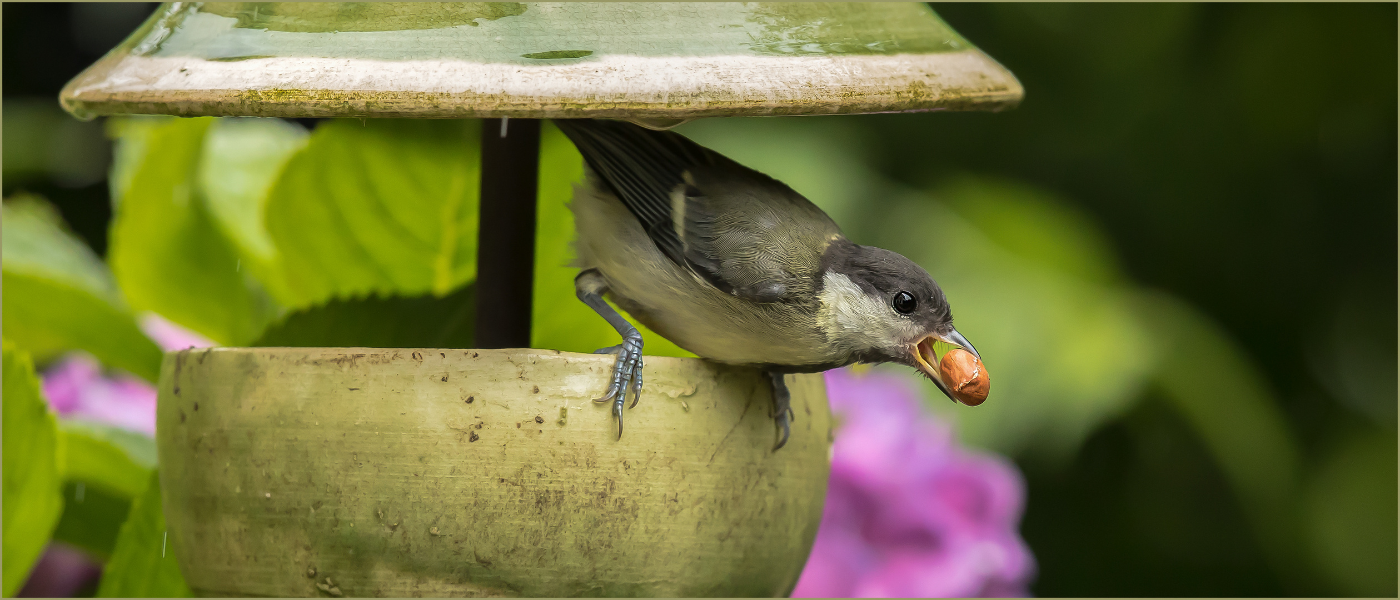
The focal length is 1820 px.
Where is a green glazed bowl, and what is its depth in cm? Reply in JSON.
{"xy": [482, 477], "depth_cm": 29.4}
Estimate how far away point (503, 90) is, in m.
0.270
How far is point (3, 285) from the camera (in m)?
0.396
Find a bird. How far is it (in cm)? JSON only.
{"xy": [735, 270], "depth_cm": 31.8}
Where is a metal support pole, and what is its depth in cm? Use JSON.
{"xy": [507, 231], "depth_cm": 34.7}
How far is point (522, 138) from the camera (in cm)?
34.5
